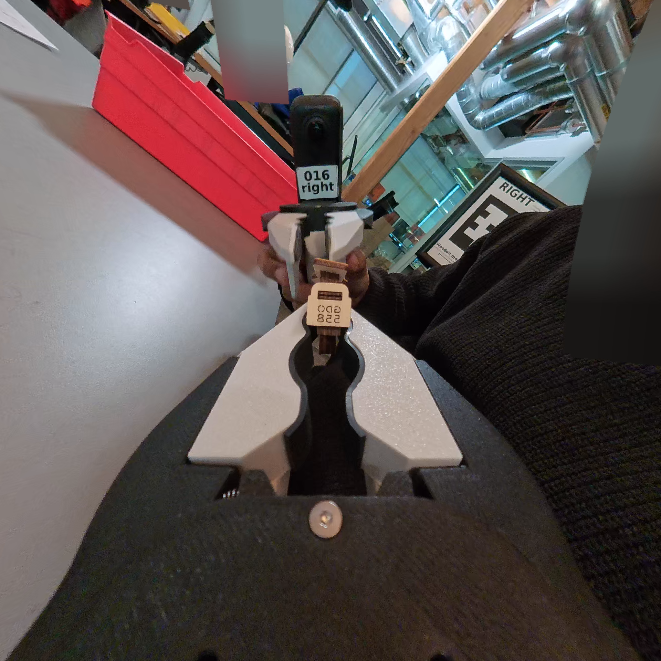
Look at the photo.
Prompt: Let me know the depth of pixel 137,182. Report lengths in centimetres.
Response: ~31.3 cm.

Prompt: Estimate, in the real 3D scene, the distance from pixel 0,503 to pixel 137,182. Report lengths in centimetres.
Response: ~32.9 cm.

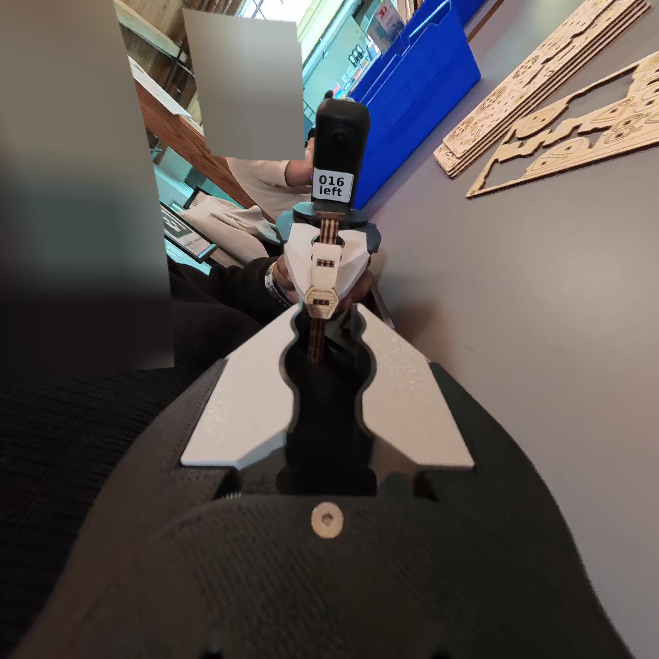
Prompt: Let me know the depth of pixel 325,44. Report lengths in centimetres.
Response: ~460.1 cm.

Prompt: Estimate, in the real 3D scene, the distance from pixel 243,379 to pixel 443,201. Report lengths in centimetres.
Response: ~29.5 cm.

